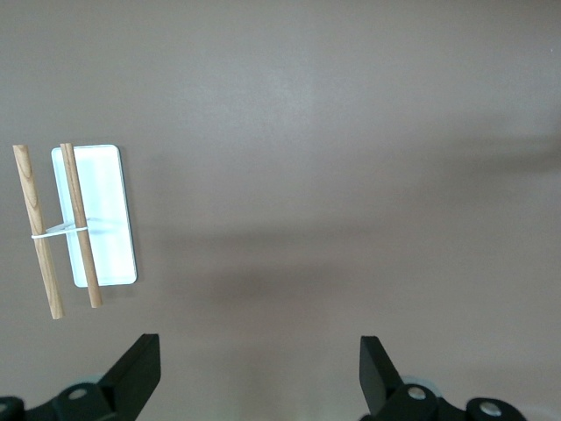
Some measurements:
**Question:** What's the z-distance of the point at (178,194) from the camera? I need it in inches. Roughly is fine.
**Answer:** It's 22 inches away.

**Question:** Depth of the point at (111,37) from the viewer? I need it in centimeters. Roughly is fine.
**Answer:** Roughly 52 centimeters.

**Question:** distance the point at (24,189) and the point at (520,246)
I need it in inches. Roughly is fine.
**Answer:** The distance is about 31 inches.

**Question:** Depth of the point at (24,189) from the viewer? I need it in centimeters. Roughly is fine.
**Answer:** 43 centimeters from the camera.

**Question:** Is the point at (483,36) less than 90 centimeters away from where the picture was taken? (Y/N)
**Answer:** Y

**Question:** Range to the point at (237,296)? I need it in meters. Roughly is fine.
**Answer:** The point at (237,296) sits about 0.61 meters away.

